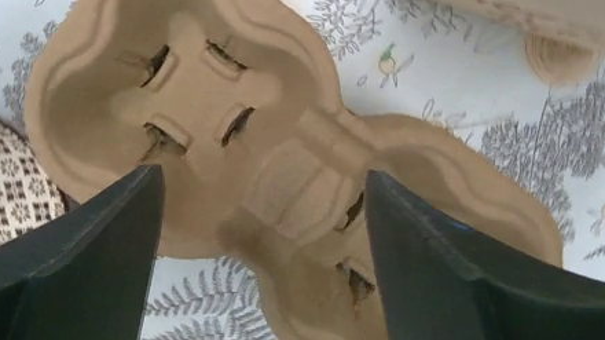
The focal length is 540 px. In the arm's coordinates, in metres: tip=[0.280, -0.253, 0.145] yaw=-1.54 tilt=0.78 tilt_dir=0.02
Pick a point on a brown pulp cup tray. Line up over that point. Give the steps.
Brown pulp cup tray: pixel (178, 68)
Going straight down, the gripper lands at: (263, 149)
Offset right in the image ≈ -0.038 m
Offset up in the image ≈ 0.029 m
Image right, in the arm's axes = (cos(yaw), sin(yaw)) = (cos(-1.54), sin(-1.54)) = (0.031, -1.000)
Image up, in the arm's axes = (-sin(yaw), cos(yaw)) = (1.000, 0.031)
Move = offset right · image right + offset up · image up = -0.038 · (0.031, -1.000) + 0.029 · (1.000, 0.031) = (0.028, 0.039) m
Goal = tip + move = (0.280, -0.253) + (0.028, 0.039) = (0.308, -0.214) m
Length of the move = √(0.028² + 0.039²) = 0.048 m
Lined up before the move (within 0.02 m)? 0.048 ≥ 0.02, so no
